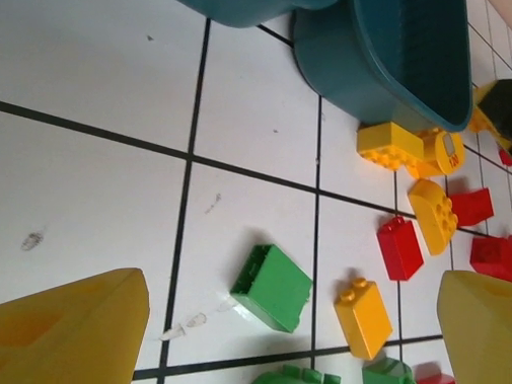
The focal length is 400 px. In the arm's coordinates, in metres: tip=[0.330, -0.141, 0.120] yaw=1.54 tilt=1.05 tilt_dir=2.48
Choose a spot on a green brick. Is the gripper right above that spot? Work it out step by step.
Green brick: at (272, 286)
Spot straight below the gripper: (102, 281)
Error right in the picture ≈ 0.082 m
Error up in the picture ≈ -0.002 m
Picture right, in the arm's axes = (cos(yaw), sin(yaw)) = (cos(1.54), sin(1.54)) = (0.031, 1.000)
Picture up, in the arm's axes = (-sin(yaw), cos(yaw)) = (-1.000, 0.031)
Move = error right × picture right + error up × picture up = 0.082 × (0.031, 1.000) + (-0.002) × (-1.000, 0.031) = (0.005, 0.082) m
Goal = tip + move = (0.330, -0.141) + (0.005, 0.082) = (0.335, -0.059) m
Distance to move = √(0.005² + 0.082²) = 0.082 m
Lined up (within 0.02 m)? 0.082 ≥ 0.02, so no
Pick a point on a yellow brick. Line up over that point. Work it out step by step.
Yellow brick: at (394, 146)
Spot straight below the gripper: (102, 281)
Error right in the picture ≈ 0.185 m
Error up in the picture ≈ 0.094 m
Picture right, in the arm's axes = (cos(yaw), sin(yaw)) = (cos(1.54), sin(1.54)) = (0.031, 1.000)
Picture up, in the arm's axes = (-sin(yaw), cos(yaw)) = (-1.000, 0.031)
Move = error right × picture right + error up × picture up = 0.185 × (0.031, 1.000) + 0.094 × (-1.000, 0.031) = (-0.088, 0.188) m
Goal = tip + move = (0.330, -0.141) + (-0.088, 0.188) = (0.242, 0.047) m
Distance to move = √((-0.088)² + 0.188²) = 0.208 m
Lined up already (within 0.02 m)? 0.208 ≥ 0.02, so no
